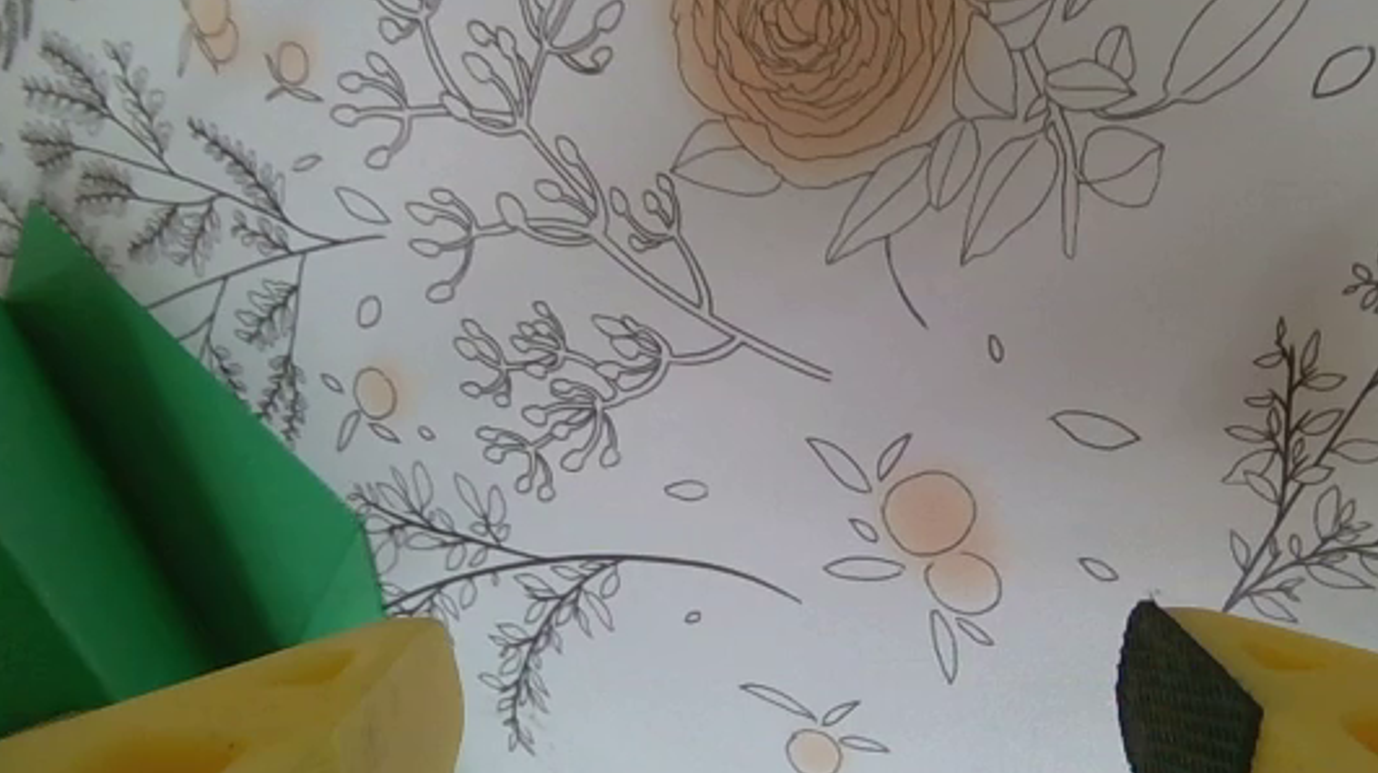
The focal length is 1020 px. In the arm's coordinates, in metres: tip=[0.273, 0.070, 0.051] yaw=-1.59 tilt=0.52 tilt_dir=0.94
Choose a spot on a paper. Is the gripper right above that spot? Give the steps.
Paper: pixel (860, 172)
Going straight down, the gripper lands at: (927, 505)
Gap right in the image ≈ -0.008 m
Gap up in the image ≈ 0.043 m
Image right, in the arm's axes = (cos(yaw), sin(yaw)) = (cos(-1.59), sin(-1.59)) = (-0.019, -1.000)
Image up, in the arm's axes = (-sin(yaw), cos(yaw)) = (1.000, -0.019)
Move = gap right × image right + gap up × image up = -0.008 × (-0.019, -1.000) + 0.043 × (1.000, -0.019) = (0.043, 0.007) m
Goal = tip + move = (0.273, 0.070) + (0.043, 0.007) = (0.316, 0.077) m
Length of the move = √(0.043² + 0.007²) = 0.044 m
Lined up (within 0.02 m)? 0.044 ≥ 0.02, so no
